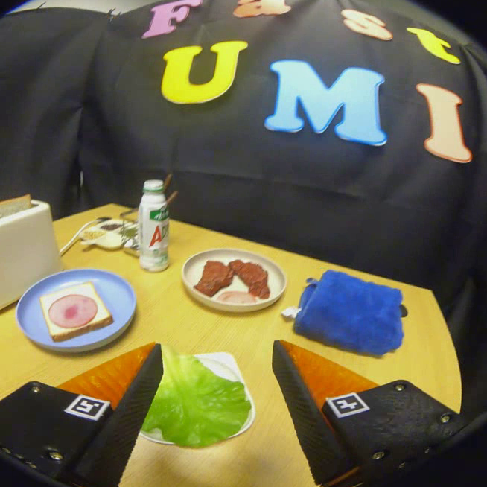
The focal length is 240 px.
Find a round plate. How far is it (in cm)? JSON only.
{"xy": [226, 255], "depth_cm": 58.2}
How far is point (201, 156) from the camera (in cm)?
73.2
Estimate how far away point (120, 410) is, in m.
0.066
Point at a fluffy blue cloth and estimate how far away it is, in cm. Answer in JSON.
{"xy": [348, 316], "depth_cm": 33.0}
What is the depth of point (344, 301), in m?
0.355
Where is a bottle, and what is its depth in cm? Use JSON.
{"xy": [153, 208], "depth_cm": 44.7}
